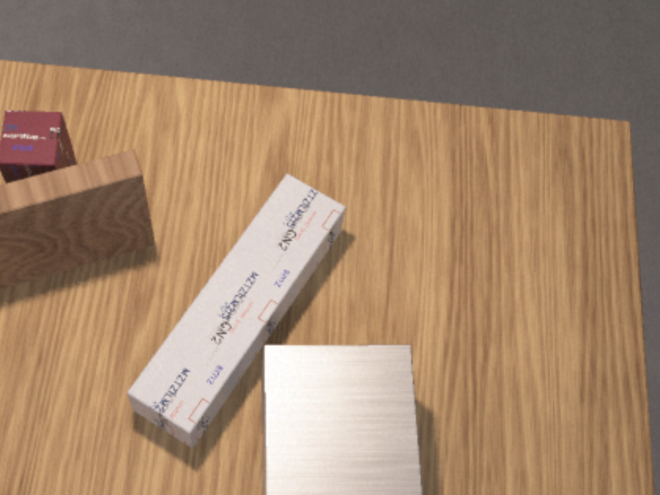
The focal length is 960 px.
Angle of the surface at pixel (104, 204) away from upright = 0 deg
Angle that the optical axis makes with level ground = 64 deg
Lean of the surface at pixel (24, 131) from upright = 90 deg
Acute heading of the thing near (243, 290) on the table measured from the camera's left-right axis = 59 deg
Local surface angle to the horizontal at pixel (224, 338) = 0 deg
